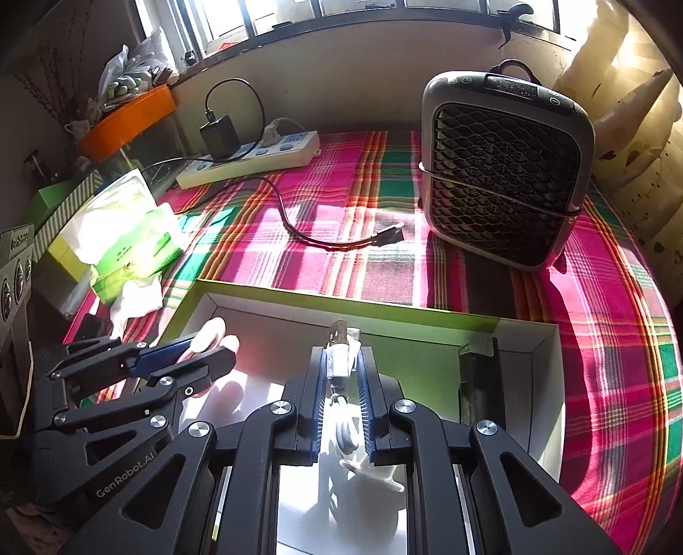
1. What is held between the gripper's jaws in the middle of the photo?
A white cable
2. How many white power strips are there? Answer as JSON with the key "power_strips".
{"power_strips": 1}
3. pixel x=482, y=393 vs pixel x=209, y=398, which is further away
Looks like pixel x=209, y=398.
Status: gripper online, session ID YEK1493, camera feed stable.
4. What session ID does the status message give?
YEK1493
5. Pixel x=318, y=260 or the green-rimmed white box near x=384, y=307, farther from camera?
Pixel x=318, y=260 is further away.
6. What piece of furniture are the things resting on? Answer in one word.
Table
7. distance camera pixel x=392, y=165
Somewhere near 305 mm.
